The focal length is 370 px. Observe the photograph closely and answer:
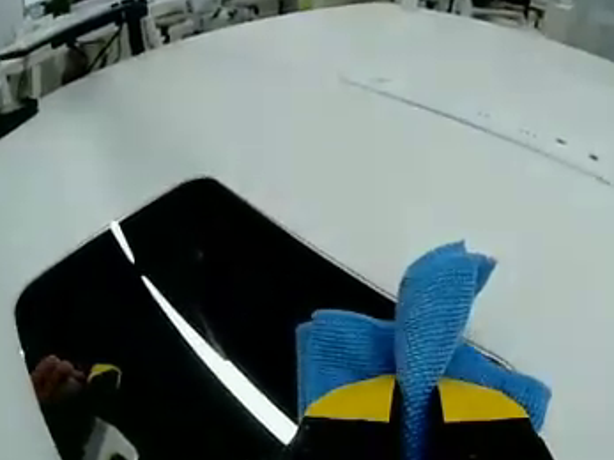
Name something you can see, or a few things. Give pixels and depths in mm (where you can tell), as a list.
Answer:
- blue cleaning cloth [420,321]: 112 mm
- mirror [190,312]

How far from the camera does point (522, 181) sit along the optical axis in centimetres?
22.1

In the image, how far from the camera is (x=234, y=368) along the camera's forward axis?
0.456 ft

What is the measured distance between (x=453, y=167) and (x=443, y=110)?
10.0cm

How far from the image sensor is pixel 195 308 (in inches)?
6.42

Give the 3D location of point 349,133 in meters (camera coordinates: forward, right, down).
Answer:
(0.285, 0.032, -0.076)

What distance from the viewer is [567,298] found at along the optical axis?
0.480 feet

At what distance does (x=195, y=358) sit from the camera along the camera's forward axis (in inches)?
5.65

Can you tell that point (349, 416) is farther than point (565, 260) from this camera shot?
No

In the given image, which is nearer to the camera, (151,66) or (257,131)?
(257,131)

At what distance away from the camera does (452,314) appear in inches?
4.43

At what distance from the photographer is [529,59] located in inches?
18.50

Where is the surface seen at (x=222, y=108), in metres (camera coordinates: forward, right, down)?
(0.344, -0.087, -0.115)

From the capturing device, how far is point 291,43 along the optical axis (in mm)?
533

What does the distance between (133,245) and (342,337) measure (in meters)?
0.137

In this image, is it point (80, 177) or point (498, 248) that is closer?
point (498, 248)

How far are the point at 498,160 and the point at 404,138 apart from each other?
0.074 meters

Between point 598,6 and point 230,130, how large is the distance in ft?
2.824
